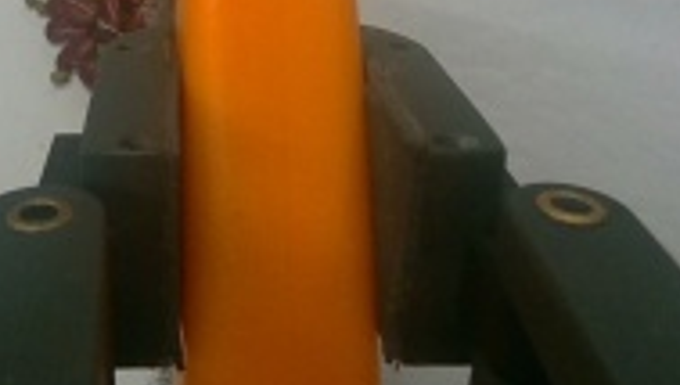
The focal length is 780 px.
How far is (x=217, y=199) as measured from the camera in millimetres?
83

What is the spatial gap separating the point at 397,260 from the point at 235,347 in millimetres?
19

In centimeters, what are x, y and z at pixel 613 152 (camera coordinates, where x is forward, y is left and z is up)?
(18.2, -5.8, 0.9)

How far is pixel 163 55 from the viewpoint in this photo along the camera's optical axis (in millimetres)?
94

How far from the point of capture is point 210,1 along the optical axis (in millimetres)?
78

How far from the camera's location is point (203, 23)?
0.080 metres

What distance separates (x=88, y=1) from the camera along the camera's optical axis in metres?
0.228

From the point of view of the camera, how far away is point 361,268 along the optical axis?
0.088 meters

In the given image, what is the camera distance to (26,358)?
5.4 centimetres

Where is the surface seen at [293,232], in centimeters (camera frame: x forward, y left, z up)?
(8.5, 0.5, -0.4)

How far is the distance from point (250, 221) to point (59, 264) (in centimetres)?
2.5

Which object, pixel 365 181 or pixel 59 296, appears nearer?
pixel 59 296

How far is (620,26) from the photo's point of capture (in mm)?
195

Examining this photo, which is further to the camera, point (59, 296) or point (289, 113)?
point (289, 113)

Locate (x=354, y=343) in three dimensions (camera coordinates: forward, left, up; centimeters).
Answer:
(8.6, -0.1, -1.6)

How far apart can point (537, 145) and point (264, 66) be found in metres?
0.116

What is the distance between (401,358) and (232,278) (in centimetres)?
2.0

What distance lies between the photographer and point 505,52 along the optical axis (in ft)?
0.648

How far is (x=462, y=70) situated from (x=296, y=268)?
0.123 metres

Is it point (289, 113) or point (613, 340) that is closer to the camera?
point (613, 340)
